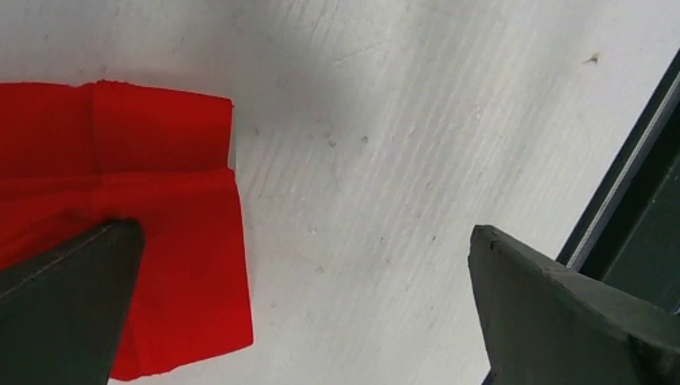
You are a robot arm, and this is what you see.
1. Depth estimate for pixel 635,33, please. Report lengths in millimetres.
204
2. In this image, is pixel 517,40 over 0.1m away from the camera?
yes
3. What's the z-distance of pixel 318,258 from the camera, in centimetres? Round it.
20
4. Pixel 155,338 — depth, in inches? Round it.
6
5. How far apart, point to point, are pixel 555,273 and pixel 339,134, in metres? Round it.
0.09
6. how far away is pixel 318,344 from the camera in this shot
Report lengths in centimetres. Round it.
22
